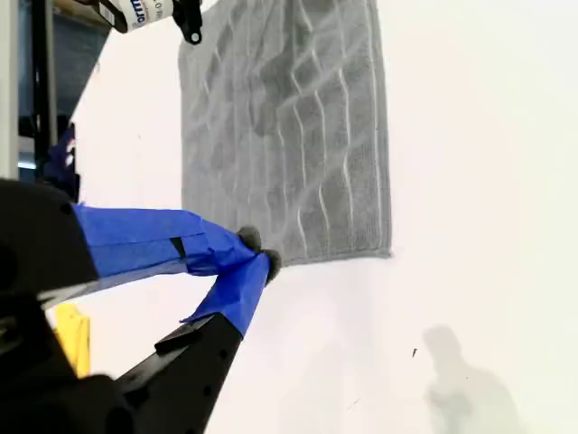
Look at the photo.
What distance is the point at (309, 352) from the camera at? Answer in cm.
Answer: Roughly 31.2 centimetres.
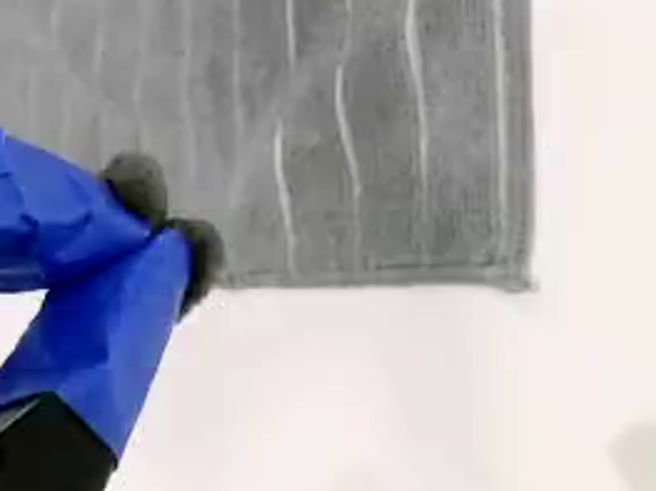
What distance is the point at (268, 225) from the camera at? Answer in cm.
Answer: Roughly 33.2 centimetres.
